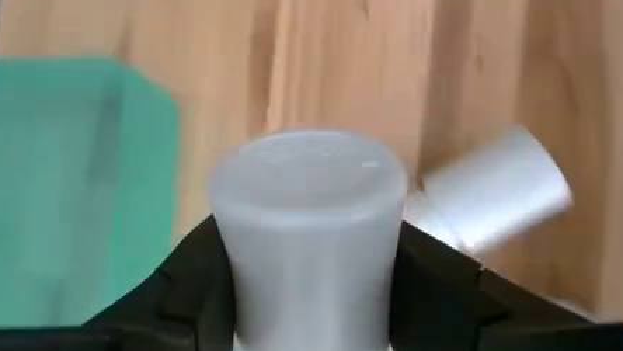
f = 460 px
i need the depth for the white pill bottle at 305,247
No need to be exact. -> 0.07 meters.
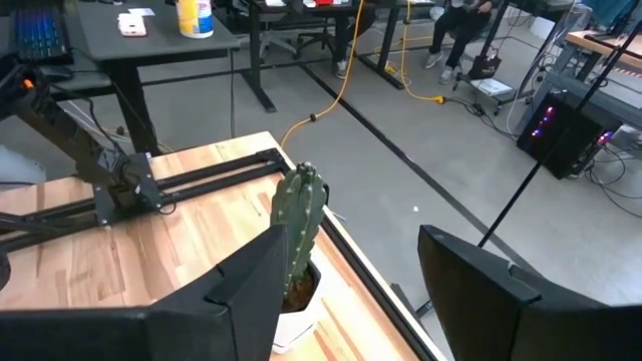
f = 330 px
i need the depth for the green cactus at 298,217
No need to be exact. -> 0.37 meters.
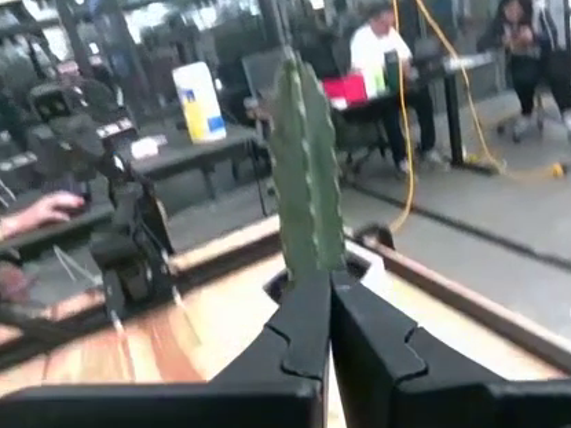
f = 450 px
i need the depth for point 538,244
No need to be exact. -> 2.25 meters.
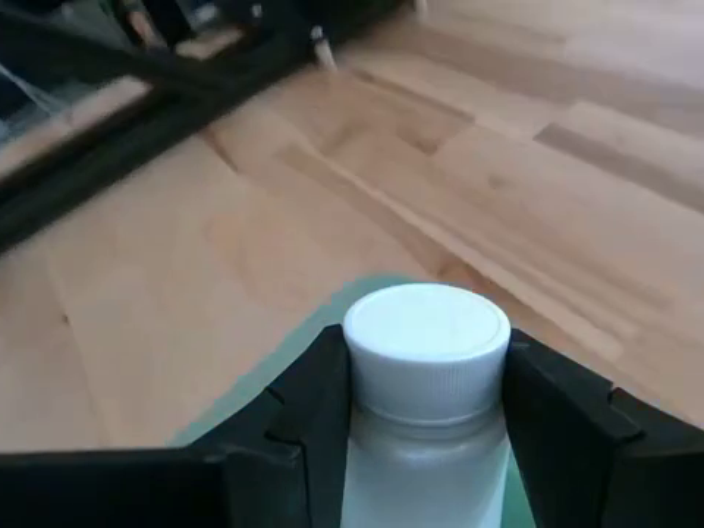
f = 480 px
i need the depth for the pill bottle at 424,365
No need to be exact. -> 0.08 meters.
